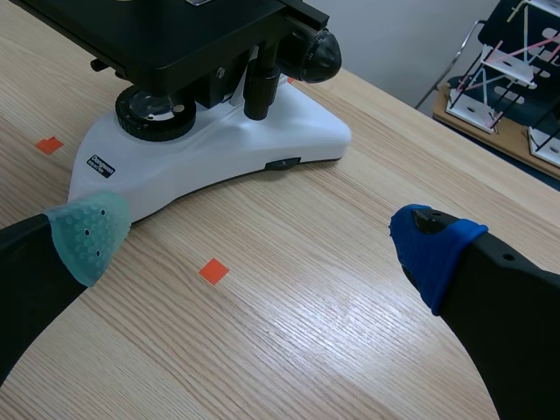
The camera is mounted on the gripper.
[request] Check: the point at (297,154) nearer than 800 mm to camera?
[reply] Yes.
[request] What's the distance from my viewpoint to the point at (215,337)?
[reply] 275 mm.
[request] If you stretched a string from the point at (184,168) straight to the point at (331,282), how long would it be?
[reply] 170 mm.
[request] Tell me the distance from the camera to the point at (331,282).
[reply] 326 mm.
[request] Is the point at (385,45) further back in the scene than the point at (439,244)?
[reply] Yes.
[request] Along the viewing direction, how far away is the point at (312,39)?
[reply] 265 mm.
[request] How far is the point at (184,168) from where the picture was taken?
[reply] 296 mm.
[request] Measure the point at (312,39) to the point at (385,45), straight line.
[reply] 1193 mm.
